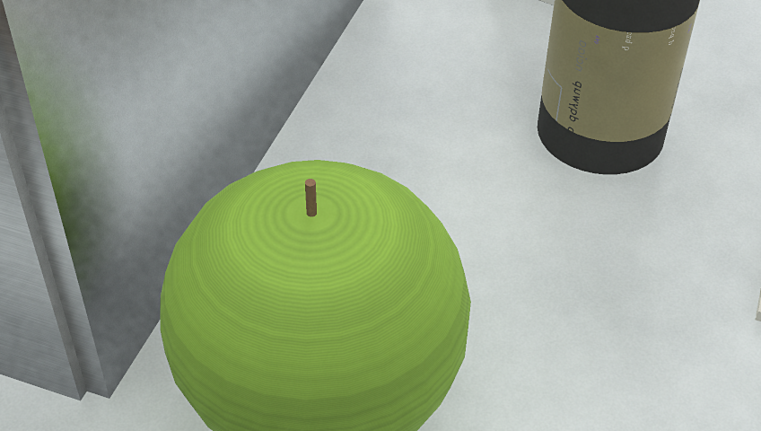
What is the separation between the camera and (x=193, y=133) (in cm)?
33.7

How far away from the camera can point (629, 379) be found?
0.335 meters

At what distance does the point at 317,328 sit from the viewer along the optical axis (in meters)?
0.265

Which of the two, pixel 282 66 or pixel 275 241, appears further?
pixel 282 66

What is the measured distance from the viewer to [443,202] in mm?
384

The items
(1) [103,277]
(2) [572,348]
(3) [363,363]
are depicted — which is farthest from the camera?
(2) [572,348]

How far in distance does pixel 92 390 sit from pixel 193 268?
71mm

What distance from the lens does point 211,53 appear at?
1.097 ft

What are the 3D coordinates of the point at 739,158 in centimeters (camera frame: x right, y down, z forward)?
(12.2, -1.9, 40.0)

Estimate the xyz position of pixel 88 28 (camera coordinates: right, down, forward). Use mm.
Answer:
(-66, -42, 266)

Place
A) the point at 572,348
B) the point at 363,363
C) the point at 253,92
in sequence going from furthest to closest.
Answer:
the point at 253,92
the point at 572,348
the point at 363,363

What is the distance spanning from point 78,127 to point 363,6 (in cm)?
20.4

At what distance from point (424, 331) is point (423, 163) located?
0.129 metres

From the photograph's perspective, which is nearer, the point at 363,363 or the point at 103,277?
the point at 363,363

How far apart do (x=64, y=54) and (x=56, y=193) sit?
33 millimetres

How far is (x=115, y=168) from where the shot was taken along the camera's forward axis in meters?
0.296

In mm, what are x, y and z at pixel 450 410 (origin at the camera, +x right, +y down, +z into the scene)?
(20, 54, 327)

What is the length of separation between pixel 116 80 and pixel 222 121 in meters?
0.072

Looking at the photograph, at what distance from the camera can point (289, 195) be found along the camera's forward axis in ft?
0.928

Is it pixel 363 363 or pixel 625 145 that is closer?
pixel 363 363

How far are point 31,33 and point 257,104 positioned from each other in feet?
0.455

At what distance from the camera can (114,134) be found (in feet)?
0.955

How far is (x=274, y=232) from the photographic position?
0.275 m
